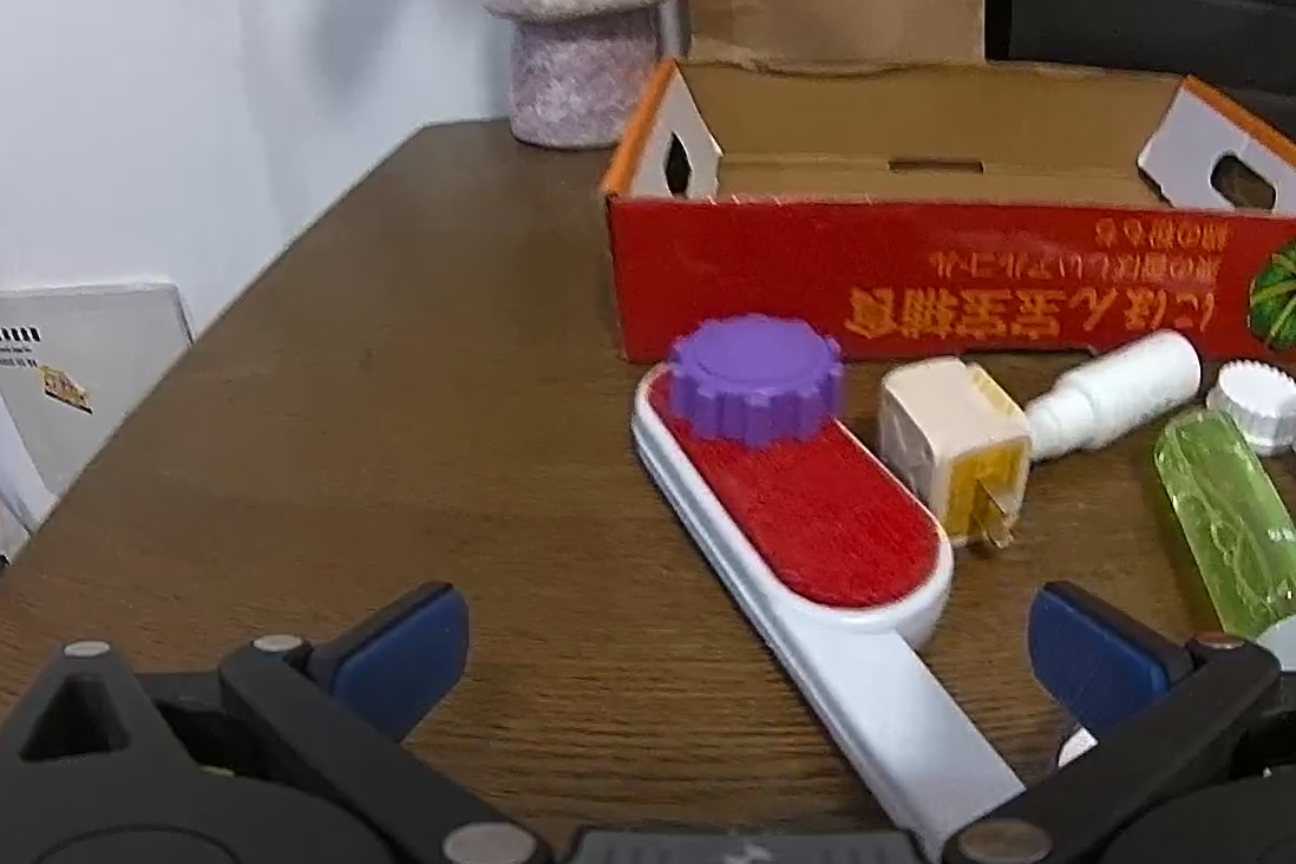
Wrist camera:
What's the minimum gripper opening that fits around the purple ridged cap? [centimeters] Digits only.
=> 5.0
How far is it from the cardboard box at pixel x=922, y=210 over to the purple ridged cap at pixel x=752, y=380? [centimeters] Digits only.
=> 9.8
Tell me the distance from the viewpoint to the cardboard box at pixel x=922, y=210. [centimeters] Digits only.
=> 29.9
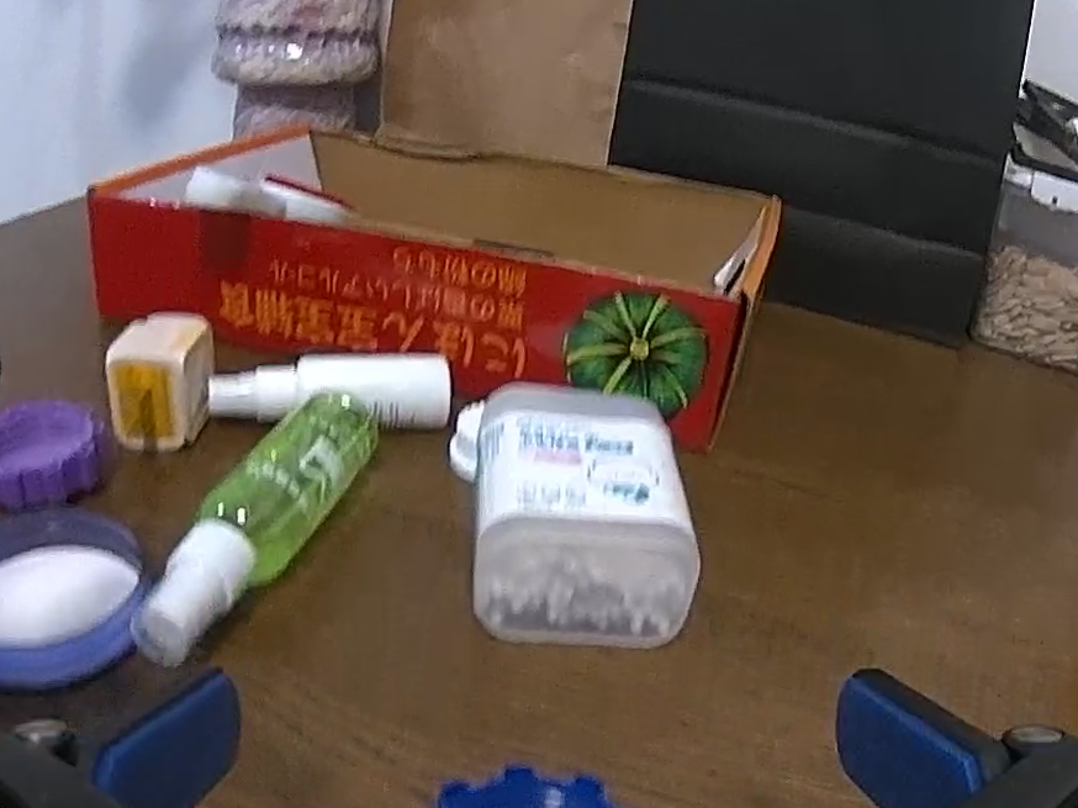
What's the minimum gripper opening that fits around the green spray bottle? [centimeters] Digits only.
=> 3.2
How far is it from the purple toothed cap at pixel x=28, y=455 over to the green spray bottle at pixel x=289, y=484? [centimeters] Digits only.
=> 10.4
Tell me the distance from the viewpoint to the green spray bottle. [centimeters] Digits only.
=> 27.0
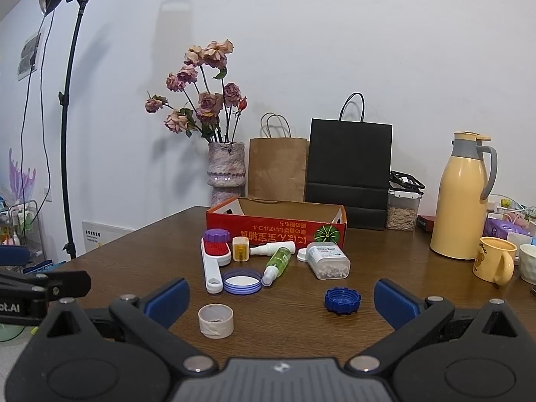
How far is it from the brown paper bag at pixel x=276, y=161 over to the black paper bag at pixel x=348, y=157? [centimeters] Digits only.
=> 23.5
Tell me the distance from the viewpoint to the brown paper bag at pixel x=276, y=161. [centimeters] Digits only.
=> 90.8
